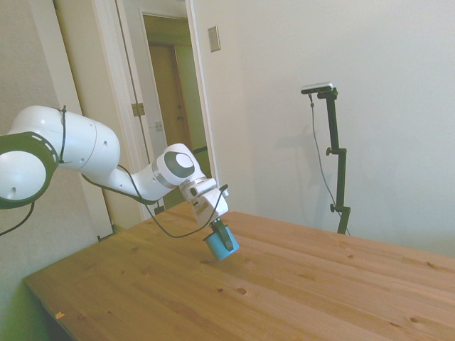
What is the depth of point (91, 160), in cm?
53.8
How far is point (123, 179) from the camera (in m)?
0.713
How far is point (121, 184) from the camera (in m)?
0.700
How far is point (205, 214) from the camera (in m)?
0.826
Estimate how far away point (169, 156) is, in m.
0.733
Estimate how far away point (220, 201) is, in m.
0.749
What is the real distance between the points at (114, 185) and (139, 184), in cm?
8.1
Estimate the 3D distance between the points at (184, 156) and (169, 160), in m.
0.056
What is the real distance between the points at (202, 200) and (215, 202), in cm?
5.8
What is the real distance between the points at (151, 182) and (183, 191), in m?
0.112
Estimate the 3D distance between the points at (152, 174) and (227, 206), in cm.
21.4
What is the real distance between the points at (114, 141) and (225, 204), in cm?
32.0
